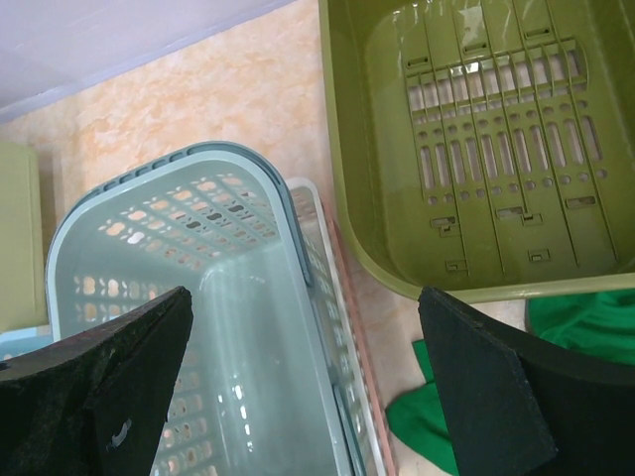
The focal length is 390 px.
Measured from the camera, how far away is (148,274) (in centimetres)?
36.6

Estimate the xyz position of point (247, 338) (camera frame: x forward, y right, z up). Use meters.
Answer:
(0.409, -0.074, -0.102)

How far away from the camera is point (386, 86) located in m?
0.453

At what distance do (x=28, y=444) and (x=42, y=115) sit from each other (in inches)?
29.56

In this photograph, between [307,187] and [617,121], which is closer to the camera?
[307,187]

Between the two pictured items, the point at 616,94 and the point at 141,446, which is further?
the point at 616,94

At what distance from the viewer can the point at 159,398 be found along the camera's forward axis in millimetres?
116

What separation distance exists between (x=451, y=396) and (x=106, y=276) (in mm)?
300

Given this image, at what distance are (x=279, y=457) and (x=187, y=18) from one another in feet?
1.896

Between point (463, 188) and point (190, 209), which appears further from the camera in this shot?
point (463, 188)

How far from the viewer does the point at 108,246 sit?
1.047ft

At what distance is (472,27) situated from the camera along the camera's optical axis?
1.432 feet

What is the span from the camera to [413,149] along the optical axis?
1.408 ft

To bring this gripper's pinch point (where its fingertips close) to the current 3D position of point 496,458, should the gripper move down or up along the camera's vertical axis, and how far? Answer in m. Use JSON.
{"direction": "down", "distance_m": 0.030}

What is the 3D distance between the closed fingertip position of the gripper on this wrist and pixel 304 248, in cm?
9.5

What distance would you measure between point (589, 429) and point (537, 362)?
0.058 ft

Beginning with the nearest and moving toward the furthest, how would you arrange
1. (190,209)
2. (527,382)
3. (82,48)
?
1. (527,382)
2. (190,209)
3. (82,48)

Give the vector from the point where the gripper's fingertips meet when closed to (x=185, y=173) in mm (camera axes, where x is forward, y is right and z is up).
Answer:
(124, -89, 68)

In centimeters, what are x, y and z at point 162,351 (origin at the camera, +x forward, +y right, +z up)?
(11.8, -4.7, -3.3)

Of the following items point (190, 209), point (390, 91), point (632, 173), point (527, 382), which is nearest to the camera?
point (527, 382)

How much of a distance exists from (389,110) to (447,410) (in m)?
0.386

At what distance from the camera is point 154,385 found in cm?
11.2

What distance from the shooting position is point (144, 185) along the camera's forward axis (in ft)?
0.902

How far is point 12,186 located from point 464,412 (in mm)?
661

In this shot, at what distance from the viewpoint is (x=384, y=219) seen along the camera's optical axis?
41.7 centimetres

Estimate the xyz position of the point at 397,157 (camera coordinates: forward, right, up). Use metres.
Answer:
(0.432, 0.089, 0.094)

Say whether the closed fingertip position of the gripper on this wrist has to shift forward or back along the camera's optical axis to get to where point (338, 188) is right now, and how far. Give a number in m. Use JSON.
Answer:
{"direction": "forward", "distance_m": 0.139}
